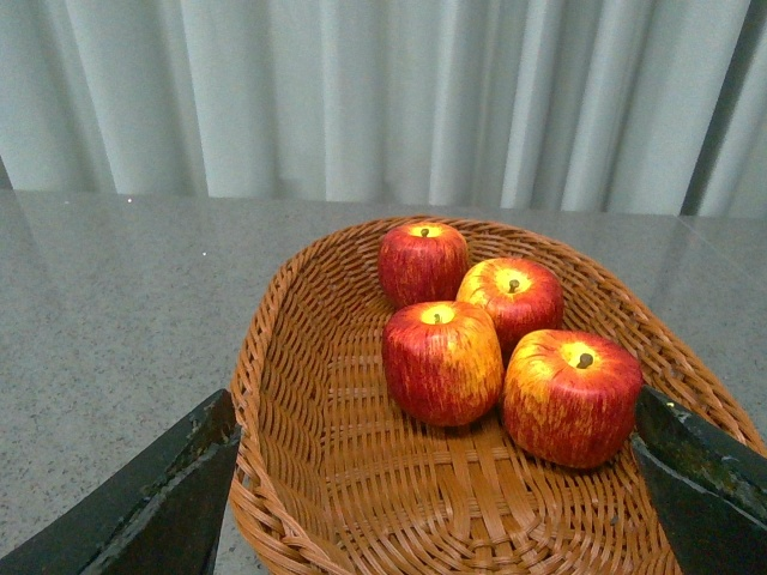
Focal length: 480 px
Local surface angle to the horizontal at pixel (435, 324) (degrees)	9
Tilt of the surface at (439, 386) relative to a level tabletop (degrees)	81
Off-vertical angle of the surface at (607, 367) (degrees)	81
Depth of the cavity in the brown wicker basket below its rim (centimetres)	5.7
